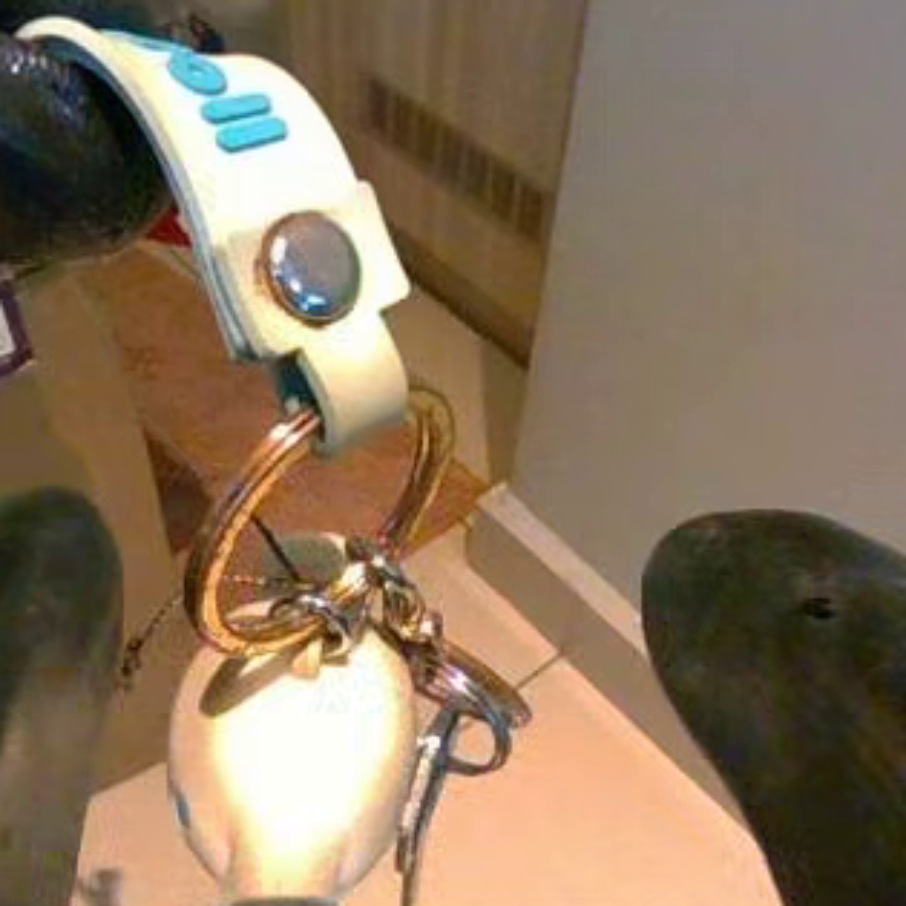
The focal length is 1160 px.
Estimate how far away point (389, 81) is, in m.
1.018
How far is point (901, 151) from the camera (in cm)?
50.3
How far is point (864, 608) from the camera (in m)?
0.076
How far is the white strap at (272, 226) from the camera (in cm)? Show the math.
Real size: about 3.5 cm
Edge pixels: (147, 37), (398, 416)
Size in the image = sqrt((398 - 147)^2 + (416 - 37)^2) = 455 px
Depth = focal length * real size / size in the image = 1160 * 3.5 / 455 = 8.9 cm
